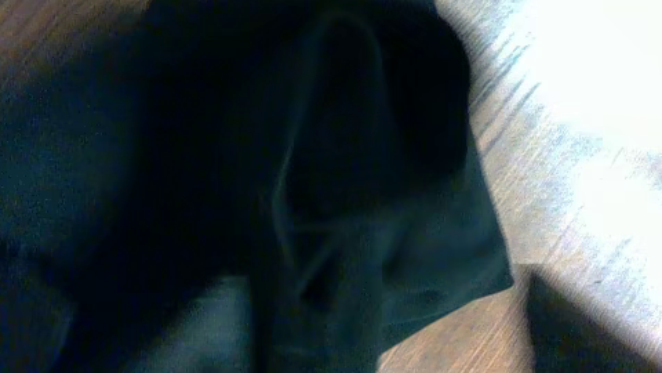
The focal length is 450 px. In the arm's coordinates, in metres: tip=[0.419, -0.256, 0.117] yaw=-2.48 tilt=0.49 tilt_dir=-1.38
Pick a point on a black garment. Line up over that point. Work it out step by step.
Black garment: pixel (248, 145)
Spot straight below the gripper: (323, 201)
Gap right in the picture ≈ -0.032 m
Gap up in the picture ≈ 0.025 m
Picture right, in the arm's axes = (cos(yaw), sin(yaw)) = (cos(-2.48), sin(-2.48)) = (-0.789, -0.614)
Picture up, in the arm's axes = (-sin(yaw), cos(yaw)) = (0.614, -0.789)
Move = gap right * picture right + gap up * picture up = -0.032 * (-0.789, -0.614) + 0.025 * (0.614, -0.789) = (0.041, 0.000) m
Target = tip + move = (0.419, -0.256) + (0.041, 0.000) = (0.460, -0.256) m
Distance to move = sqrt(0.041^2 + 0.000^2) = 0.041 m
Lined up already (within 0.02 m)? 0.041 >= 0.02, so no
